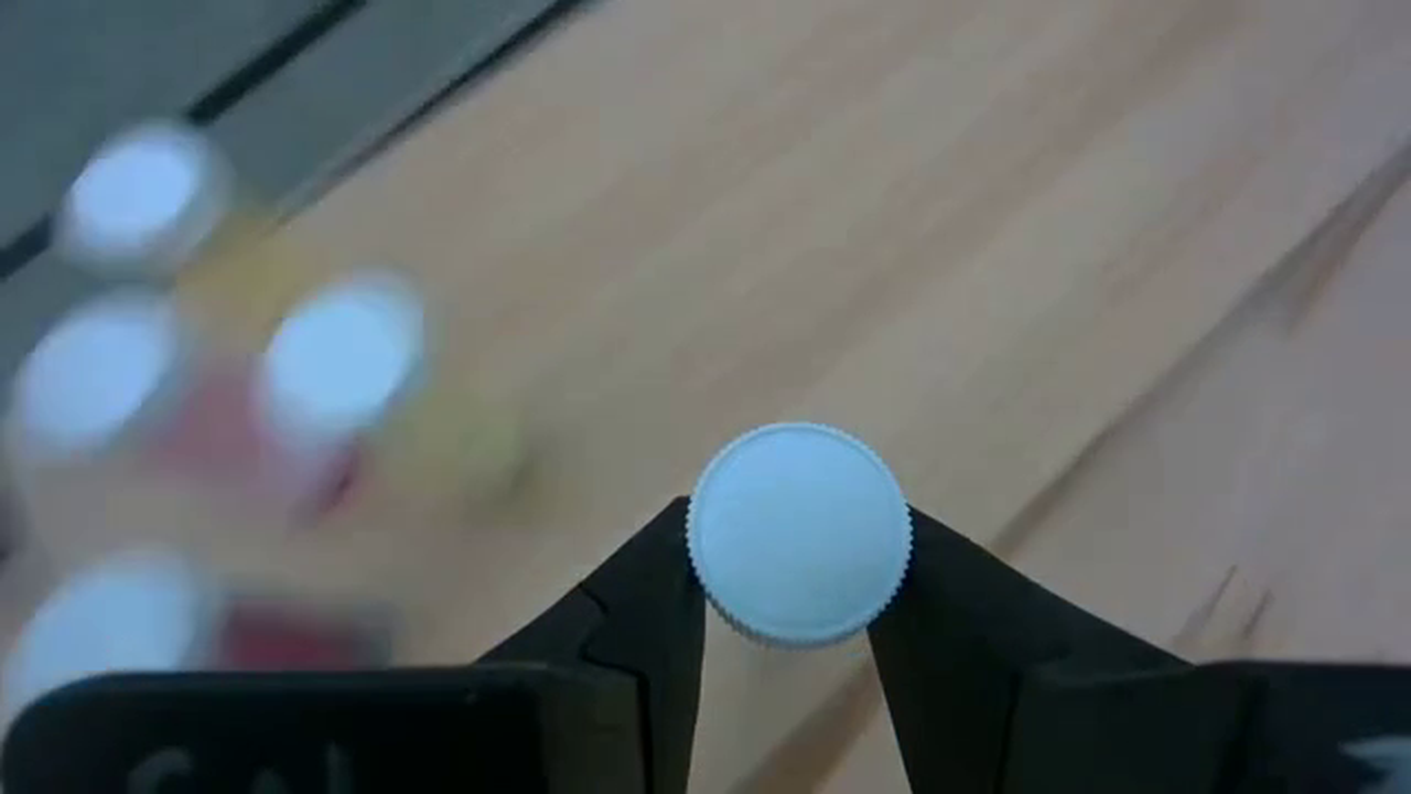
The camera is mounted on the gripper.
the white cap at (796,517) width, estimated ... 26 mm.
